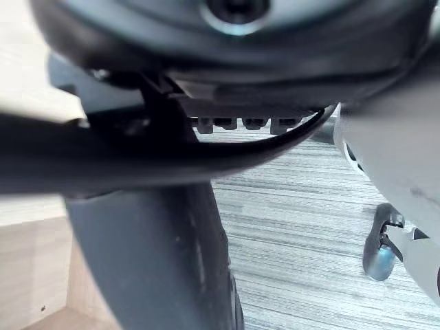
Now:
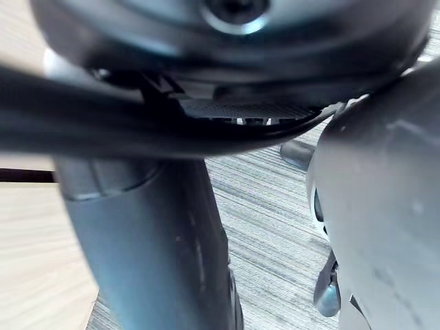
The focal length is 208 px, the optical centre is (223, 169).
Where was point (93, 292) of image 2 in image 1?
hidden
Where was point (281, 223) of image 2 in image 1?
[328, 202]
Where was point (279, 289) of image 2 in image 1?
[347, 267]
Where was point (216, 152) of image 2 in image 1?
on the gripper
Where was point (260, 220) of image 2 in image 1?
[306, 205]
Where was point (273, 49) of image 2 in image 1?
on the gripper
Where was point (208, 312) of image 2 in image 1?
on the gripper
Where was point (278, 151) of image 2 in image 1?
hidden
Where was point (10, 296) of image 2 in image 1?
out of view
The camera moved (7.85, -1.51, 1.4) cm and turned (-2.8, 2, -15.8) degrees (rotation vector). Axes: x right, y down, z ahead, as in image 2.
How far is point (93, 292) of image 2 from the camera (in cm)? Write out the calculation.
Same point in image 1: hidden, so can't triangulate
Estimated depth ≈ 65.4 cm
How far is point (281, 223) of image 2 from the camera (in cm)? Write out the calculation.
Same point in image 1: (328, 202)
Lens distortion: small
Corrected for the turn = (328, 202) rotated by (2.8, -2, 15.8) degrees = (307, 217)
Parallax in x = 307 - 281 = 26 px
Pixels from centre = 307 - 223 = 84 px
Depth = (focal length · move right - pixels from centre · move ahead) / parallax = (208 · 7.85 - 84 · 1.4) / 26 = (1632.8 - 117.6) / 26 = 1515.2 / 26 = 58.3 cm
